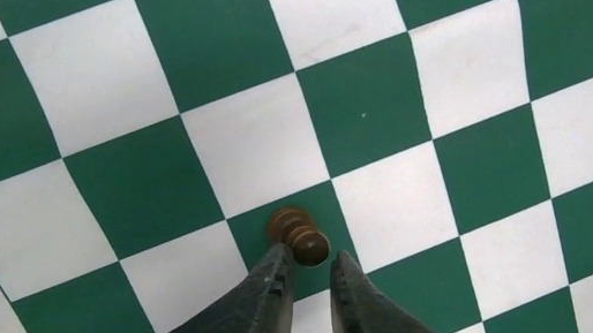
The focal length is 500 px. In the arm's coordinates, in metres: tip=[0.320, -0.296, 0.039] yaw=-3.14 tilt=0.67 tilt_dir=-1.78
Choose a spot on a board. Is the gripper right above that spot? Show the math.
Board: at (511, 88)
Going straight down, the gripper lands at: (309, 257)
Error right in the picture ≈ 0.071 m
Error up in the picture ≈ 0.050 m
Picture right, in the arm's axes = (cos(yaw), sin(yaw)) = (cos(-3.14), sin(-3.14)) = (-1.000, -0.002)
Picture up, in the arm's axes = (-sin(yaw), cos(yaw)) = (0.002, -1.000)
Move = error right × picture right + error up × picture up = 0.071 × (-1.000, -0.002) + 0.050 × (0.002, -1.000) = (-0.071, -0.050) m
Goal = tip + move = (0.320, -0.296) + (-0.071, -0.050) = (0.249, -0.346) m
Length of the move = √((-0.071)² + (-0.050)²) = 0.087 m
Lined up (within 0.02 m)? 0.087 ≥ 0.02, so no
